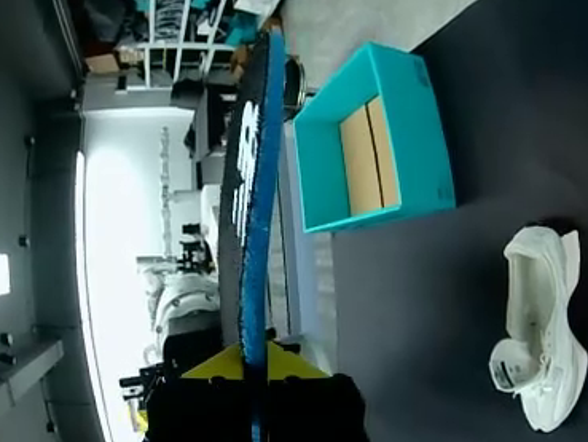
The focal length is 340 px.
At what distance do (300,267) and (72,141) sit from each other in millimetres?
4678

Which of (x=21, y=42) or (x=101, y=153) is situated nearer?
(x=21, y=42)

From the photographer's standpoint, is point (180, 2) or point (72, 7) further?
point (72, 7)

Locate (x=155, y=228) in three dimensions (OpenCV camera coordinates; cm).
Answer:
(-200.5, 11.7, 457.7)

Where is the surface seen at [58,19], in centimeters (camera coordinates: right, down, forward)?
(-282.9, -252.3, 281.6)

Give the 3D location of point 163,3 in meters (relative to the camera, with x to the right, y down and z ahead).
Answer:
(-1.248, -2.190, 2.664)

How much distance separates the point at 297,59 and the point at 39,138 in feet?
14.838

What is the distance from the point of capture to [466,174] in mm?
522

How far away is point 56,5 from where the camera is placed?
8.450 feet

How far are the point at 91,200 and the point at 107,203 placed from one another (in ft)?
0.862

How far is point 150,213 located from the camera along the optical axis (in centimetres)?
457.5

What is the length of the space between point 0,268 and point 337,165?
7.568 feet

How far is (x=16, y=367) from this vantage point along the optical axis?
2.349 m

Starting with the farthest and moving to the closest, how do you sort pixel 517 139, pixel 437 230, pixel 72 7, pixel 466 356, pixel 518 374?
pixel 72 7 > pixel 437 230 > pixel 466 356 > pixel 517 139 > pixel 518 374

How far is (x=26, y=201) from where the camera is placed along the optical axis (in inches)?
146.70

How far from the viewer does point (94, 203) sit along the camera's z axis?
4307 millimetres

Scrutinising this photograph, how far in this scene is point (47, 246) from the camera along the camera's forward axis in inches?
153.42

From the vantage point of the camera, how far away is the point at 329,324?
1020 millimetres

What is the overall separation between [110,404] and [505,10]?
569.6 centimetres

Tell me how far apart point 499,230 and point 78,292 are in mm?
4985

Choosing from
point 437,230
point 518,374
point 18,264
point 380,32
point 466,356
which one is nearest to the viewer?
point 518,374

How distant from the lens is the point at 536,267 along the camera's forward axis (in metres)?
0.356

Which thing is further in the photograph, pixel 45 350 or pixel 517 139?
pixel 45 350
